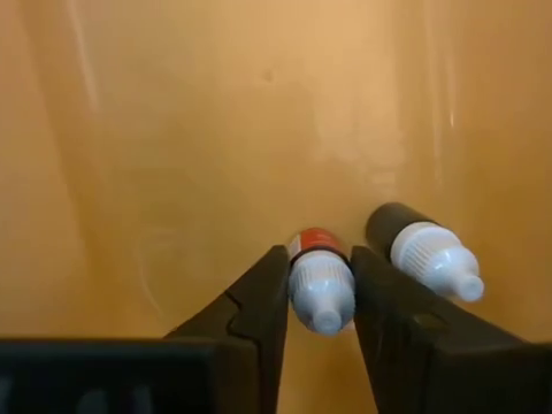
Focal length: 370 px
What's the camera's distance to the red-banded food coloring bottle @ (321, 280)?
approx. 8.9 cm
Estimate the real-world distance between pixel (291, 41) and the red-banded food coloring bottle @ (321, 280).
approx. 7.0 cm
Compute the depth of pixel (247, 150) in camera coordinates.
approx. 11.6 cm
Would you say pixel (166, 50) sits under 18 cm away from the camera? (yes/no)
yes
